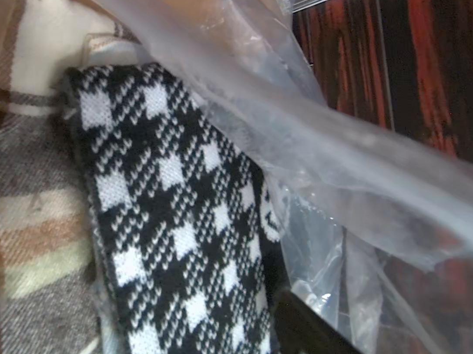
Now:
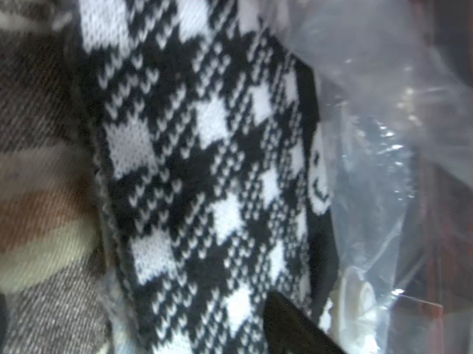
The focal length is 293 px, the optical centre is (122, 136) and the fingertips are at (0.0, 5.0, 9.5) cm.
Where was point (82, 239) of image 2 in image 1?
[79, 255]
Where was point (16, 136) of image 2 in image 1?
[39, 182]
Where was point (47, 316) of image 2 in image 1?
[54, 309]
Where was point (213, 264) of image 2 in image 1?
[174, 274]
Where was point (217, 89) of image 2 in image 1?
[175, 149]
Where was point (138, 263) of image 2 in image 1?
[118, 271]
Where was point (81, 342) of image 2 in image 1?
[78, 332]
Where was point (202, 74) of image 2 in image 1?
[163, 139]
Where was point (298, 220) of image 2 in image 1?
[251, 245]
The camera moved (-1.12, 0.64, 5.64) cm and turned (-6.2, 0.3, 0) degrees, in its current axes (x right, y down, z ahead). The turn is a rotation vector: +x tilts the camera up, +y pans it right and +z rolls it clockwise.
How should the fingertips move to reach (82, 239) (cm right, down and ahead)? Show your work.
Same point in image 1: (79, 255)
Lens distortion: small, but non-square pixels can throw off triangulation
Depth by eye ≈ 11.9 cm
Right of the camera ≈ -1.7 cm
Down from the camera ≈ 3.9 cm
Offset = (right, down, depth) − fingertips = (-1.7, 3.9, 11.9) − (0.0, 5.0, 9.5) = (-1.7, -1.1, 2.4) cm
Between the fingers? no
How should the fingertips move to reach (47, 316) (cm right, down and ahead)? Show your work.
Same point in image 1: (54, 309)
Lens distortion: small, but non-square pixels can throw off triangulation
Depth by eye ≈ 10.7 cm
Right of the camera ≈ -2.8 cm
Down from the camera ≈ 6.2 cm
Offset = (right, down, depth) − fingertips = (-2.8, 6.2, 10.7) − (0.0, 5.0, 9.5) = (-2.8, 1.2, 1.2) cm
Between the fingers? maybe
